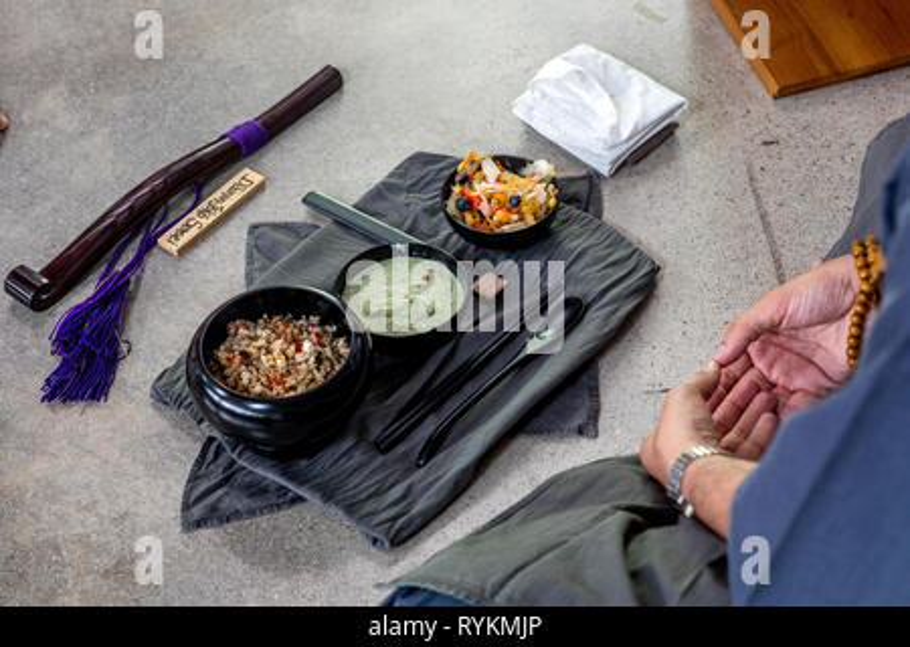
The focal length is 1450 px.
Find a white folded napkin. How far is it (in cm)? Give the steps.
Position in the image: (597, 106)
Edge pixels: (518, 98), (678, 116)
Size in pixels = √((678 − 518)² + (116 − 98)²) = 161 px
Actual size ≈ 15.1 cm
Distance = focal length × actual size / size in pixels = 1450 × 15.1 / 161 = 136.0 cm
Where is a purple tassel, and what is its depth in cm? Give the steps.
Position in the image: (102, 324)
Edge pixels: (59, 401), (197, 185)
Size in pixels = √((197 − 59)² + (401 − 185)²) = 256 px
Actual size ≈ 21.6 cm
Distance = focal length × actual size / size in pixels = 1450 × 21.6 / 256 = 122.3 cm
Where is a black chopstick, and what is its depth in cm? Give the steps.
Position in the image: (447, 387)
Edge pixels: (379, 449), (549, 296)
Size in pixels = √((549 − 379)² + (449 − 296)²) = 229 px
Actual size ≈ 18.0 cm
Distance = focal length × actual size / size in pixels = 1450 × 18.0 / 229 = 114.0 cm
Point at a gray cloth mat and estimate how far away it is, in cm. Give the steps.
Position in the image: (504, 409)
Edge pixels: (185, 518), (625, 239)
Size in pixels = √((625 − 185)² + (518 − 239)²) = 521 px
Actual size ≈ 41.4 cm
Distance = focal length × actual size / size in pixels = 1450 × 41.4 / 521 = 115.2 cm
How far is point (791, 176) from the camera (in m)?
1.339
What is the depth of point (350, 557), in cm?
108.4
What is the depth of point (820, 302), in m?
1.061
